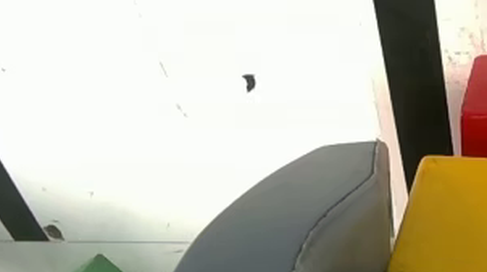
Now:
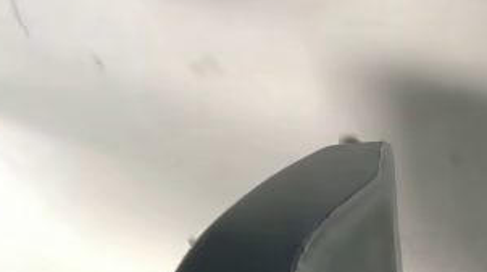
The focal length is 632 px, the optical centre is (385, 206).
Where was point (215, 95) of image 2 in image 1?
out of view
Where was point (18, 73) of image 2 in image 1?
out of view
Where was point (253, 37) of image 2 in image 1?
out of view
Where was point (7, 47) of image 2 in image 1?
out of view
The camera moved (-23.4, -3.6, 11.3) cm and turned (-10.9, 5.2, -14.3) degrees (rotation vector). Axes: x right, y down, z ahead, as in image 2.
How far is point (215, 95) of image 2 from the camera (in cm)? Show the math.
Match in image 1: out of view, so can't triangulate
Depth ≈ 20.5 cm
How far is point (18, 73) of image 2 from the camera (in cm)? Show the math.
Match in image 1: out of view, so can't triangulate
Depth ≈ 22.7 cm
